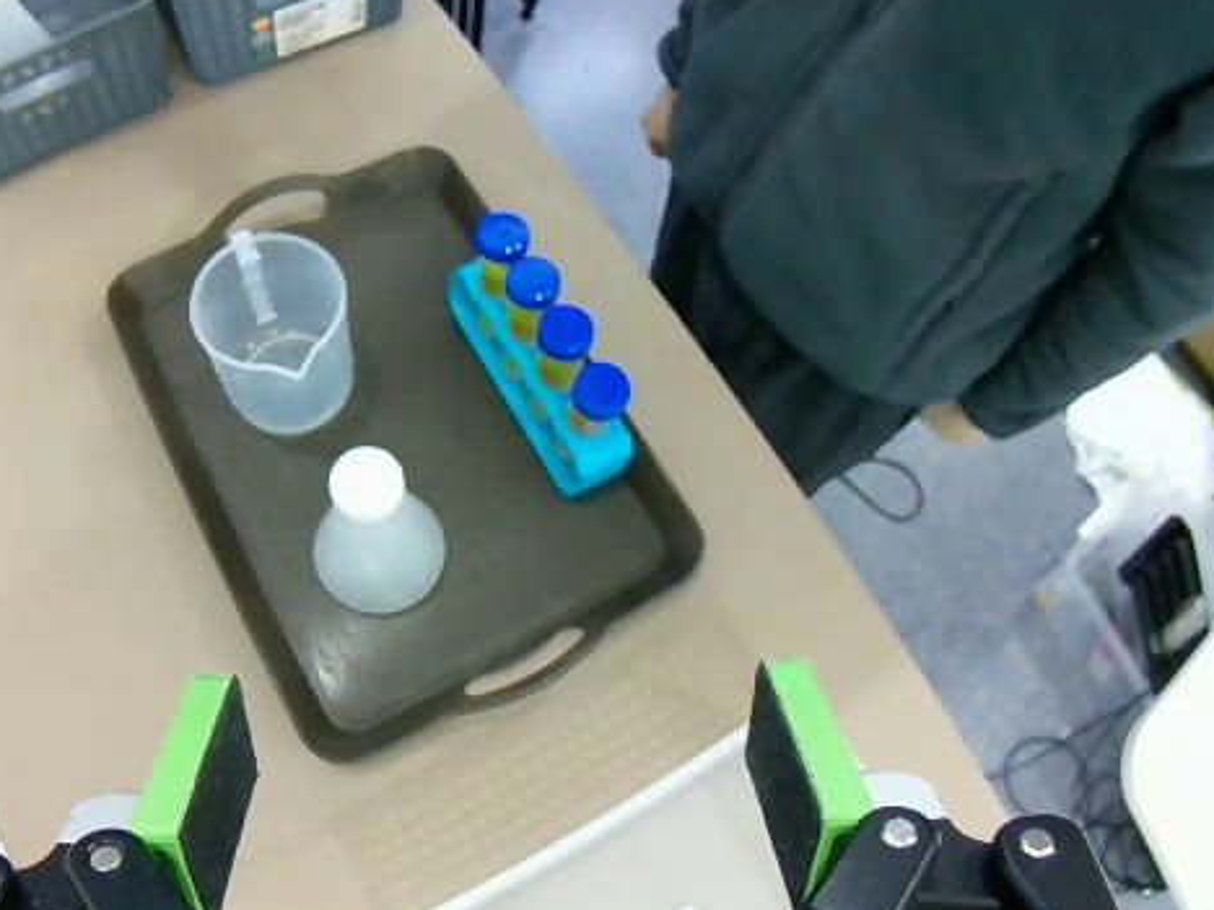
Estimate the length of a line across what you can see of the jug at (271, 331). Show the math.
Actual size ~ 12.8 cm
Edge pixels: (271, 234), (271, 431)
Apparent size = 431 - 234 = 197 px
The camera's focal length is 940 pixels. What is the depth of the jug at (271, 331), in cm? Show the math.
Distance = focal length * actual size / apparent size = 940 * 12.8 / 197 = 61.1 cm
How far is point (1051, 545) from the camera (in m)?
1.625
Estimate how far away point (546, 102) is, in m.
2.011
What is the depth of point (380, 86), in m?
0.780
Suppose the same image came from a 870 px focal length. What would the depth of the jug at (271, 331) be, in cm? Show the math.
Distance = focal length * actual size / apparent size = 870 * 12.8 / 197 = 56.5 cm
